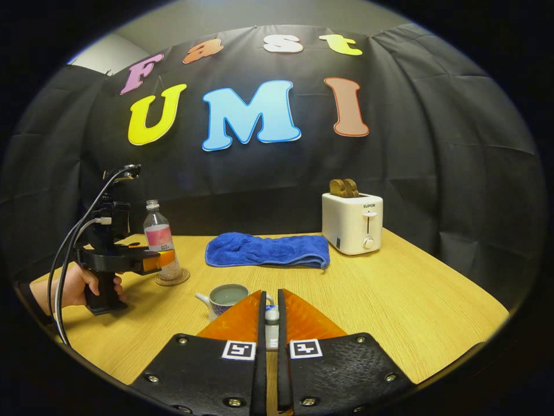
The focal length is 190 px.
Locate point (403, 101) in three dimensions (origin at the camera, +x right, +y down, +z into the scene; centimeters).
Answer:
(52.7, -50.6, 49.7)

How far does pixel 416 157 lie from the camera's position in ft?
1.695

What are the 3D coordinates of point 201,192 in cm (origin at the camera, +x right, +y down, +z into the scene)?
(-28.0, -6.8, 63.8)

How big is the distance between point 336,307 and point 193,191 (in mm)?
621

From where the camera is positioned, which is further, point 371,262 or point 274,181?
point 274,181

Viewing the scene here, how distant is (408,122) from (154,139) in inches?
40.26

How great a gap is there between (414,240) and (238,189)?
701 mm

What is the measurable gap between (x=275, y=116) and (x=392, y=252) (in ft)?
2.014

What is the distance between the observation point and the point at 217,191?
2.088 ft

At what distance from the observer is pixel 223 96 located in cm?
57.6

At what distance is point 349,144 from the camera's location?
59.8 cm

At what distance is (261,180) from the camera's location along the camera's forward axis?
2.050 ft

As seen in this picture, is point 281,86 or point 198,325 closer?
point 198,325

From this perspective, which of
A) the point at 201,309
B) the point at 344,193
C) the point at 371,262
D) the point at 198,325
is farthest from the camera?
the point at 344,193

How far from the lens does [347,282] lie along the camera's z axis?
12.28 inches

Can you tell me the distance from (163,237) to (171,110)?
619mm

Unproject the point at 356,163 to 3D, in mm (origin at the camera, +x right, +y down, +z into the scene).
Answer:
(292, -184, 610)

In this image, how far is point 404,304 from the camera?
202 mm

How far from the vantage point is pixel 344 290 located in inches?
11.42

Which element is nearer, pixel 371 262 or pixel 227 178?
pixel 371 262

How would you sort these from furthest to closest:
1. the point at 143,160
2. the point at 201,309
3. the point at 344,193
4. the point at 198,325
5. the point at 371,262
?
the point at 143,160 → the point at 344,193 → the point at 371,262 → the point at 201,309 → the point at 198,325

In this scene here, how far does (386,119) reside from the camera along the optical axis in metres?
0.569

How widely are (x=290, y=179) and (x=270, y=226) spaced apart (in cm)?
20.2
